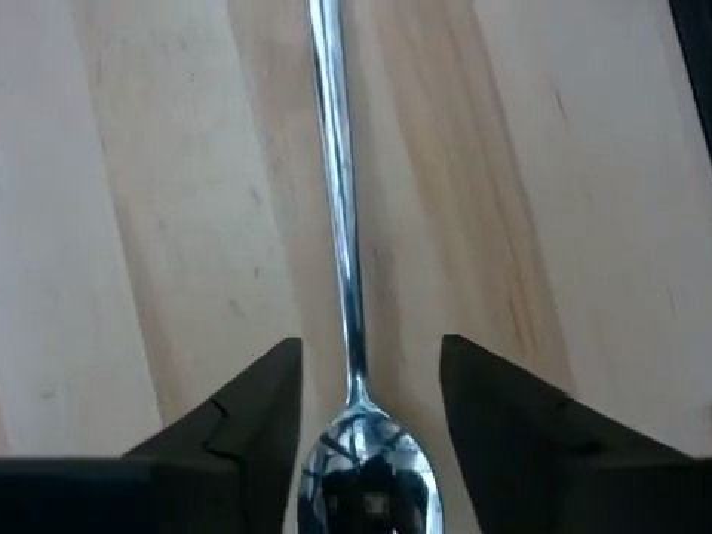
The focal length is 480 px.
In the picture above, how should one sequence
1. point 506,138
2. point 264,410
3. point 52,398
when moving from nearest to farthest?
point 264,410
point 52,398
point 506,138

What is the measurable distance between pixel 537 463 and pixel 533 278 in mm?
93

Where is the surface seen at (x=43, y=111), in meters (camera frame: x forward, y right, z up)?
(0.137, -0.093, 0.046)

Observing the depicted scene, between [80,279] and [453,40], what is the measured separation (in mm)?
135

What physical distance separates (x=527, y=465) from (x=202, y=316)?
0.10 m

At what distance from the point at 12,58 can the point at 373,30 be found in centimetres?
10.9

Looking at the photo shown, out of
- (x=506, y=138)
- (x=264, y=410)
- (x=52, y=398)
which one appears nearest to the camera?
(x=264, y=410)

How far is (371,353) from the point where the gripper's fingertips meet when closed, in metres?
0.04

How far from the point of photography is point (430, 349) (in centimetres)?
14.6

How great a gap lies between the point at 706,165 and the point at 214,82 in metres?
0.16

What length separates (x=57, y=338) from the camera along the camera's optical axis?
0.439 ft

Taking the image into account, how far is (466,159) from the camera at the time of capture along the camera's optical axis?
0.15 meters

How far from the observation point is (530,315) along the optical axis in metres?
0.15

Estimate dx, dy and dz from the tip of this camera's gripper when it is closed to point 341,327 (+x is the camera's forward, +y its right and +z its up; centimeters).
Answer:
(3.4, -0.8, 0.2)

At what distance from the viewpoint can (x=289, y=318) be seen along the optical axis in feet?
0.47

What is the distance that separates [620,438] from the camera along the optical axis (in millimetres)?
64

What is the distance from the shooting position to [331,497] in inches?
4.81

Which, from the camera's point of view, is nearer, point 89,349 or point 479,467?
point 479,467

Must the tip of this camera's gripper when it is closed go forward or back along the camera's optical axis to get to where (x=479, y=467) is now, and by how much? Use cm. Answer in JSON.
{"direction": "back", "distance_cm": 2.5}

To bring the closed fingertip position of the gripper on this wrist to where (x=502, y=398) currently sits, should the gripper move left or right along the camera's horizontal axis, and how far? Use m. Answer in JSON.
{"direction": "right", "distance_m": 0.019}

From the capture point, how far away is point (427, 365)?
14.6 centimetres

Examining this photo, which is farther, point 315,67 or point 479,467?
point 315,67

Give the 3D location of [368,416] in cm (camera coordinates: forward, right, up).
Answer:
(13.5, 0.3, -4.2)

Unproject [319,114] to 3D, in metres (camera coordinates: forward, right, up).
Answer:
(0.147, -0.011, 0.046)

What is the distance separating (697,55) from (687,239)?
6.0 cm

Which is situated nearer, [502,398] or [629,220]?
[502,398]

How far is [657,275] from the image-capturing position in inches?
6.15
